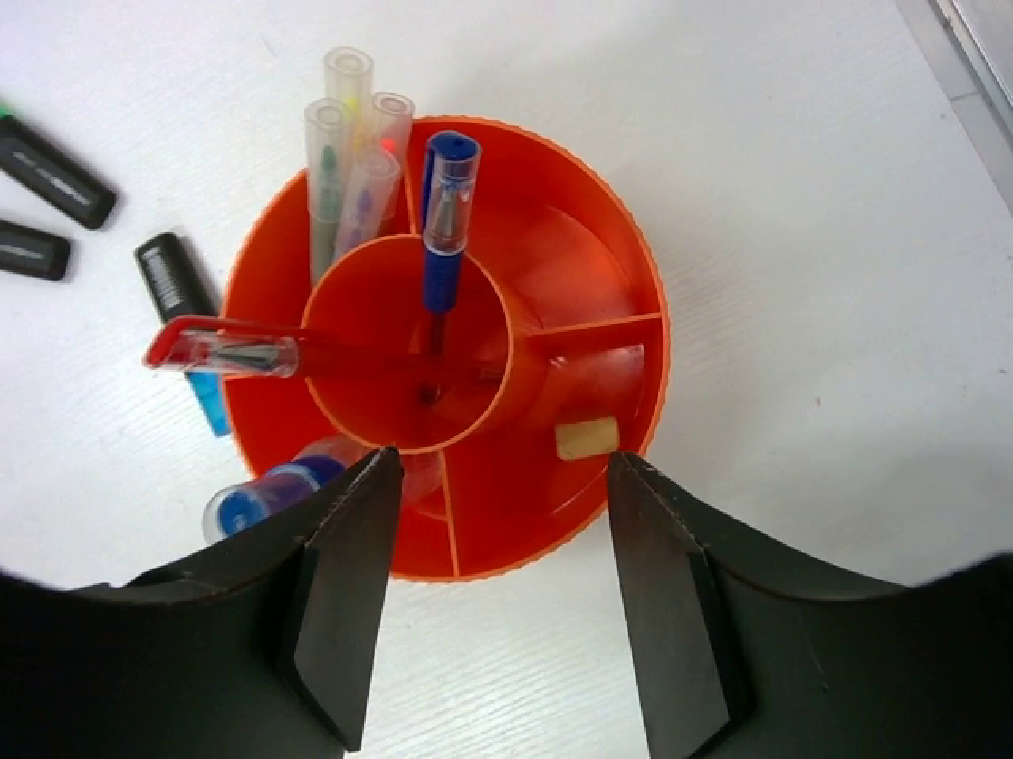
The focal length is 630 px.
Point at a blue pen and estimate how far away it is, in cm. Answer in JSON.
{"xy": [451, 154], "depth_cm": 13.0}
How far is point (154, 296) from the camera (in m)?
0.304
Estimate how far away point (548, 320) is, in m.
0.256
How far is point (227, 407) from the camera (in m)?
0.208
